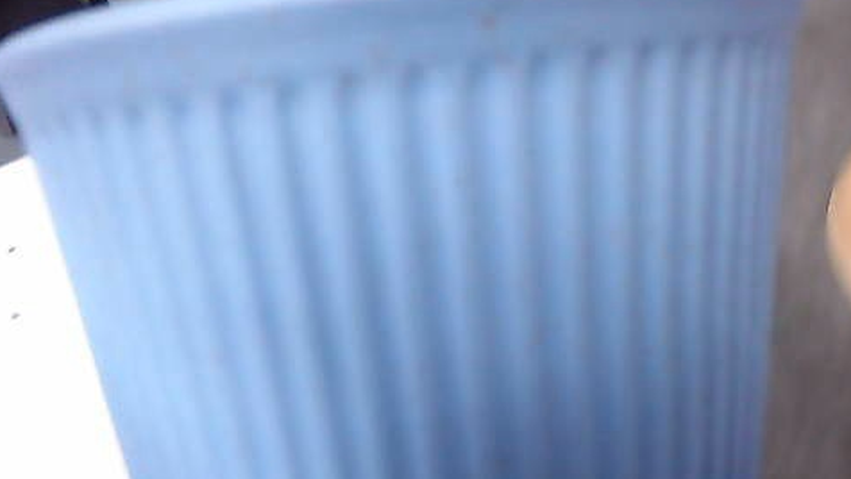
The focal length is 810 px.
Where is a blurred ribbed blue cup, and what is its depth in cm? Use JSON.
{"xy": [421, 360], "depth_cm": 6.3}
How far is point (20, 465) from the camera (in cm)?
41.7
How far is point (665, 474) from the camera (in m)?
0.073
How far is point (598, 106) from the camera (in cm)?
5.9
